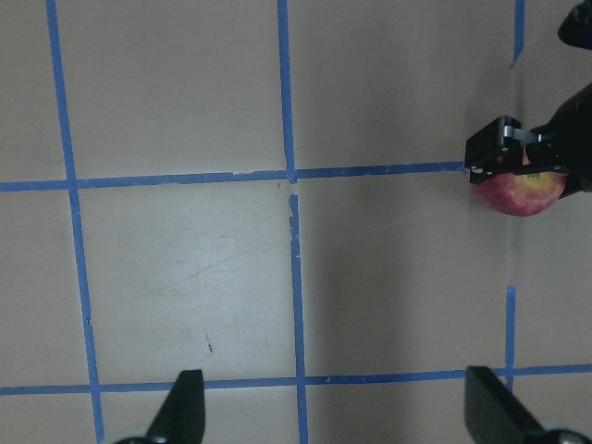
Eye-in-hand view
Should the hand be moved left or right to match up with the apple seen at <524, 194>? Horizontally, the apple seen at <524, 194> is offset from the gripper to the right.
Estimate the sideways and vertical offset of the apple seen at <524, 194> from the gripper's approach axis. The in-plane displacement from the gripper axis to the apple seen at <524, 194> amounts to 7.7in right and 2.2in up.
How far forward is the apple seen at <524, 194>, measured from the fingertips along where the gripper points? The approach-axis offset between the TCP and the apple seen at <524, 194> is 9.7in.
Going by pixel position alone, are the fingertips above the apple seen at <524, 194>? No.
